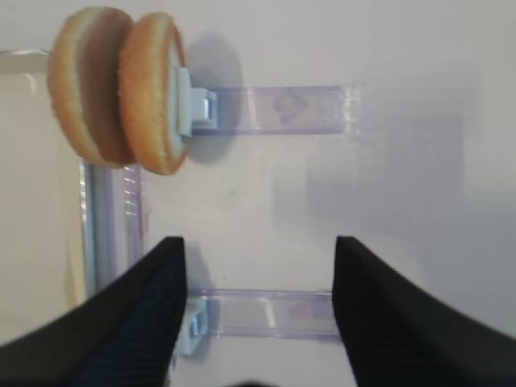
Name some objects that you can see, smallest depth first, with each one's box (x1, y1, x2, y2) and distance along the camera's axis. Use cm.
toy bread bun: [119, 13, 186, 175], 19.5 cm
toy bread bun: [48, 7, 135, 168], 19.9 cm
white plastic clip: [178, 68, 218, 137], 24.9 cm
white plastic clip: [177, 298, 208, 356], 27.2 cm
beige tray: [0, 51, 85, 343], 30.7 cm

